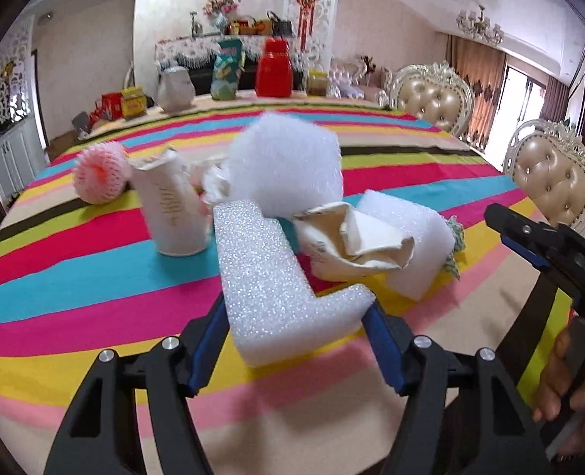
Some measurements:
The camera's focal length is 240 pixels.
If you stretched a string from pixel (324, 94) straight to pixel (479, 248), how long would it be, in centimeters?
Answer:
About 84 centimeters.
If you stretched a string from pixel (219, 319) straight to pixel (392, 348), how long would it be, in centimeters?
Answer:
About 7 centimeters.
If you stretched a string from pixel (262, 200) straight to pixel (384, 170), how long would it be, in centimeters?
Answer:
About 28 centimeters.
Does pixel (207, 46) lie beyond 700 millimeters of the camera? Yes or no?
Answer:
Yes.
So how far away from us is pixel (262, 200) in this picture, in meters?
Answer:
About 0.14 meters.
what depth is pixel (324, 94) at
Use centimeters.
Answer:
About 82 centimeters.
